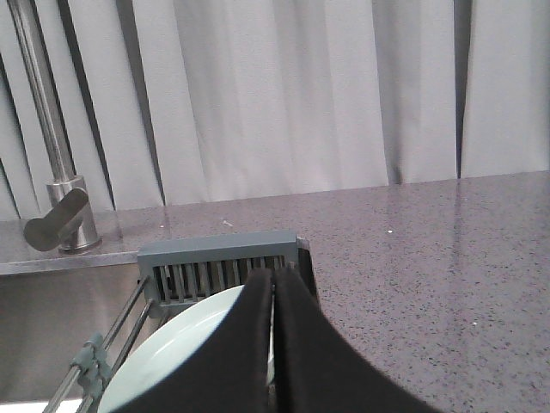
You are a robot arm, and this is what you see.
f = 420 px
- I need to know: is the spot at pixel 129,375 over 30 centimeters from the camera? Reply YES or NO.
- YES
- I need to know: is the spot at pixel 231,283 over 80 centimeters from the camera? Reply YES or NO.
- NO
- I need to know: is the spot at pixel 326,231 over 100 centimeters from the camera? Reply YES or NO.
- NO
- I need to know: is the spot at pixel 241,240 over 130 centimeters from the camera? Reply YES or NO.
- NO
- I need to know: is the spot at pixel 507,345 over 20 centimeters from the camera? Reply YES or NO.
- YES
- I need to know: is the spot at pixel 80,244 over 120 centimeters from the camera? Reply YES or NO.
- NO
